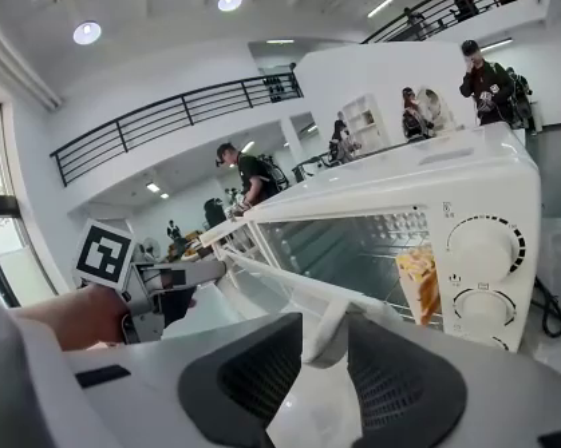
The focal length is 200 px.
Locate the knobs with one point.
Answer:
(485, 250)

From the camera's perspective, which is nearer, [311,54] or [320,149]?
[311,54]

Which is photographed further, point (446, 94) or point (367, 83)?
point (367, 83)

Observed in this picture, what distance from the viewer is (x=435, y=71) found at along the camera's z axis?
2.107 meters

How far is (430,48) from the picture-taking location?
1978 millimetres

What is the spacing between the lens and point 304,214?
23.9cm

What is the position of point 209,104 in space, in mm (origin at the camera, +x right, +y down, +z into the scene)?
(-1692, -2630, 4175)

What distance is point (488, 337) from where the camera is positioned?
10.6cm

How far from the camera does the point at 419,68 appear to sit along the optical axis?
2286 millimetres

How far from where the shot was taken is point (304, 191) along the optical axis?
11.70 inches

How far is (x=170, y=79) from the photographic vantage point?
3.774 meters

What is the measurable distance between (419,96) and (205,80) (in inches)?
177.89

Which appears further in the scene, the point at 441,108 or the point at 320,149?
the point at 320,149

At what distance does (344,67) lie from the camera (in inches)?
133.02

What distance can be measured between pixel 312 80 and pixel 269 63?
232.1 centimetres

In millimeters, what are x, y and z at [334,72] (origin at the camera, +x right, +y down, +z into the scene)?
(1027, -3311, 3641)

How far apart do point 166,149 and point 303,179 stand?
2.971 meters

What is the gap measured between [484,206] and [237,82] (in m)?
5.546
